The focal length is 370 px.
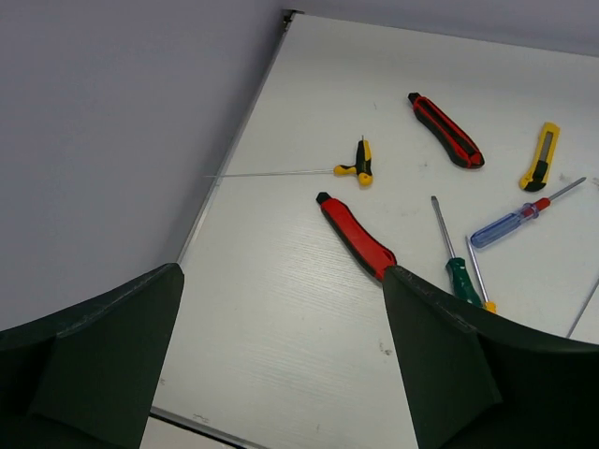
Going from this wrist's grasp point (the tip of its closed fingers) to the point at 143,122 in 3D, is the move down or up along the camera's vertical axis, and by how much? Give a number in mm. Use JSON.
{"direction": "up", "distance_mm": 137}

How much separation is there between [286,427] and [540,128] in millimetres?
551

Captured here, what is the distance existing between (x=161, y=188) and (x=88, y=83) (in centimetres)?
16.5

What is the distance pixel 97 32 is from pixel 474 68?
1.839 feet

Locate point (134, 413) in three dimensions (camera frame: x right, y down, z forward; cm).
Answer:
(-4.8, 5.4, 10.7)

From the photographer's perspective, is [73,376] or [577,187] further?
[577,187]

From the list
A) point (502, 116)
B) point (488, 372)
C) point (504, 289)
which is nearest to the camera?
point (488, 372)

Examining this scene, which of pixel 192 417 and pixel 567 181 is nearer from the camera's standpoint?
pixel 192 417

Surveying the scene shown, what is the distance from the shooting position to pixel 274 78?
24.71 inches

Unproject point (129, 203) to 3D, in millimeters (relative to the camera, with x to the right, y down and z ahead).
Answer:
(-189, -31, 413)

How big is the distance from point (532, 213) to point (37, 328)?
54.3cm

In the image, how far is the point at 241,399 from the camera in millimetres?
425

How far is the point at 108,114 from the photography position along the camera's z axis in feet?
1.15

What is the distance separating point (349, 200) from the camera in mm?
520

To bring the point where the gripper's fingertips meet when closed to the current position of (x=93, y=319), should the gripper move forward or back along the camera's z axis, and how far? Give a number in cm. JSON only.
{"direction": "back", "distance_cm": 6.2}

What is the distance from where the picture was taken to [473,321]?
0.284 feet

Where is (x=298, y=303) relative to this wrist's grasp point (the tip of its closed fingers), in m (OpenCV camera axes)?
(0.008, 0.076, 0.317)

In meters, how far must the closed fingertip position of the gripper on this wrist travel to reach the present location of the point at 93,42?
0.30

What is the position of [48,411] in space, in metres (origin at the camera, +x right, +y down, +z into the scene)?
(-0.048, 0.035, 0.070)

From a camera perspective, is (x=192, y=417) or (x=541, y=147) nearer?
(x=192, y=417)

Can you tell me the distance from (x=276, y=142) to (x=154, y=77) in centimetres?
21.4

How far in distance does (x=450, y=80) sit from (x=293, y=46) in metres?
0.28

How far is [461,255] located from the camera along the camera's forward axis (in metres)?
0.47

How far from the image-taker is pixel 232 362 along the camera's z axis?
0.44 meters

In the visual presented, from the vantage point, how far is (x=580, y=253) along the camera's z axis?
46.4 cm

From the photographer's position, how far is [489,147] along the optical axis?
0.54m

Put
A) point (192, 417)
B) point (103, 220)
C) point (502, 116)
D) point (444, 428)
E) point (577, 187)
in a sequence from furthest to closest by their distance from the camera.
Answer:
1. point (502, 116)
2. point (577, 187)
3. point (192, 417)
4. point (103, 220)
5. point (444, 428)
